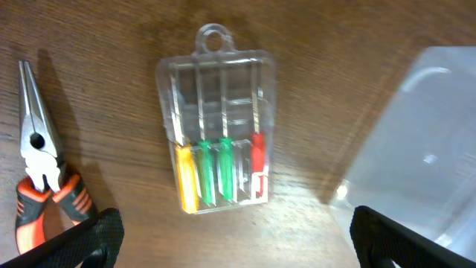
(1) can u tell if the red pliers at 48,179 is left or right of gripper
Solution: left
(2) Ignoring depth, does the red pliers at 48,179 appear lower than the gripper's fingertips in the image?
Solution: no
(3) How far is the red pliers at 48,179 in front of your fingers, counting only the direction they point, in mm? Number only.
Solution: 54
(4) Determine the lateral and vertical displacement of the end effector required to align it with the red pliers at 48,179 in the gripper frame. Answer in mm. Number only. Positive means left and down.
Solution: (+121, +21)
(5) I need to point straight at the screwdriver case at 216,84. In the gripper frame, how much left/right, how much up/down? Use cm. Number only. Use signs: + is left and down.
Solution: (+1.5, -3.0)
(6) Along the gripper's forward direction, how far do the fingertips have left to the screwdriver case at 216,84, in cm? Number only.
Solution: 9.3
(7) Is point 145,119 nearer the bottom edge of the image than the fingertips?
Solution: no
